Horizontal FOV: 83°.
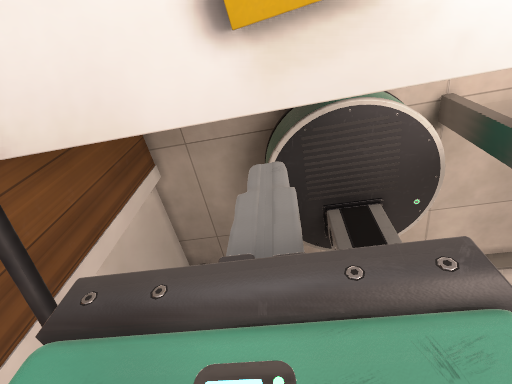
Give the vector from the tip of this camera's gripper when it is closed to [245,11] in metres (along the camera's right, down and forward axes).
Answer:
(-0.014, -0.096, 0.000)

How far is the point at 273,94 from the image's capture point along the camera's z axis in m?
0.220

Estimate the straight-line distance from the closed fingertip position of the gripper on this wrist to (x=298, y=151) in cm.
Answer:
73.9

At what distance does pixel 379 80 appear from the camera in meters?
0.211

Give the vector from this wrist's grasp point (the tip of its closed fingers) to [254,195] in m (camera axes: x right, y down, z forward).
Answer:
(-0.009, 0.010, -0.034)

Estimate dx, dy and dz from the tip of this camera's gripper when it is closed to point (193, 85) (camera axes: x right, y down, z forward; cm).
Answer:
(-5.5, -7.3, 5.4)

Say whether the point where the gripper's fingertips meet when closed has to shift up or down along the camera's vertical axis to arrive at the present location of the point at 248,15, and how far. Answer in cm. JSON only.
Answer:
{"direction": "up", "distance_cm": 9.4}

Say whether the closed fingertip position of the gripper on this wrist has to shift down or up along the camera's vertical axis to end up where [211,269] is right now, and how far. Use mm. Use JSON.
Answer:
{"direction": "down", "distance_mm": 29}

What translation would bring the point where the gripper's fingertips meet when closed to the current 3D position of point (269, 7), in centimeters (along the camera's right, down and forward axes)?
(0.0, -9.7, -0.1)

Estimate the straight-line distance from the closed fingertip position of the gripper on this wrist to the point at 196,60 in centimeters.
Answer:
11.1

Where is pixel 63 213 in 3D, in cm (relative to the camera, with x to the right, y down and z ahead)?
(-48.1, 5.4, 71.8)

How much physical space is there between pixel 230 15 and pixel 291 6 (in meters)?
0.035

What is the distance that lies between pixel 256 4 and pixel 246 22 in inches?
0.42

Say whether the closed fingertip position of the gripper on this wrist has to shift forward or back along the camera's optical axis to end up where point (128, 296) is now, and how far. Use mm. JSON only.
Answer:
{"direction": "back", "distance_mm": 88}

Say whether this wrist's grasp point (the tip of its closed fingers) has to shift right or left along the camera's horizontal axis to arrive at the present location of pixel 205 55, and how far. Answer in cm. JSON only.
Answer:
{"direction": "left", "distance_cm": 4.4}

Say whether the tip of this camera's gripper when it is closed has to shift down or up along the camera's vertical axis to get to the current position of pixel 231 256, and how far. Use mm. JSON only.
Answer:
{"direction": "down", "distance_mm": 29}

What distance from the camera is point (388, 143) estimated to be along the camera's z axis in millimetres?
857

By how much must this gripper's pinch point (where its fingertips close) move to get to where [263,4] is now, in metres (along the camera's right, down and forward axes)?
(-0.004, -0.098, -0.002)

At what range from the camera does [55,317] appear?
0.248 ft
